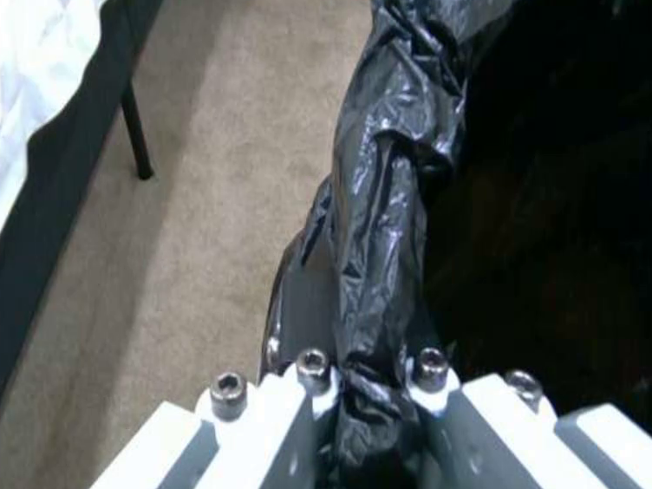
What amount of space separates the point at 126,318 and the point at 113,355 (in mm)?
46

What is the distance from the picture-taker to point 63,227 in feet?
1.39

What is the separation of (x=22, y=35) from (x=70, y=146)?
0.523 feet

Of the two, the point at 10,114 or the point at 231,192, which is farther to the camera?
the point at 231,192

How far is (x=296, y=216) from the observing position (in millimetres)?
743

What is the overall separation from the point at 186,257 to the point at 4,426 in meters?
0.29

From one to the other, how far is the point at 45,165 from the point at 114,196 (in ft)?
1.15

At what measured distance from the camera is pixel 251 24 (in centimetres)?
101.6

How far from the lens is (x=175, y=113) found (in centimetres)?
83.3

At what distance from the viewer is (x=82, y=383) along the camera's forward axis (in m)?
0.55

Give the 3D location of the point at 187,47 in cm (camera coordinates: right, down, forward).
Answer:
(-31.6, -33.5, 94.4)

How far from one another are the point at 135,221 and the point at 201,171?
0.451 feet

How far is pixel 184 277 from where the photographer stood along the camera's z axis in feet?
2.13

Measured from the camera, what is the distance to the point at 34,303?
38.1 centimetres

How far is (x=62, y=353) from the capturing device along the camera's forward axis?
56.2cm

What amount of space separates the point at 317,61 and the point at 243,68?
0.17 m

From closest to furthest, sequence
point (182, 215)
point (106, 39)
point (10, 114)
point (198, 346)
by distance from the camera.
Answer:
point (10, 114) < point (106, 39) < point (198, 346) < point (182, 215)

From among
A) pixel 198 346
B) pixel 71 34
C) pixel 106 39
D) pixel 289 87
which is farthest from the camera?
pixel 289 87

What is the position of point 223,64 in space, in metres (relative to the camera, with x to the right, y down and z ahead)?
(-0.231, -0.299, 0.928)

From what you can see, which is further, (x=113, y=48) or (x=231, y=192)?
(x=231, y=192)

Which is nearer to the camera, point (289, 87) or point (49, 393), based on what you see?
point (49, 393)

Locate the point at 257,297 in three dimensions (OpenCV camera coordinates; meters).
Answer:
(-0.109, 0.062, 0.651)

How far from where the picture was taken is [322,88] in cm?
92.7
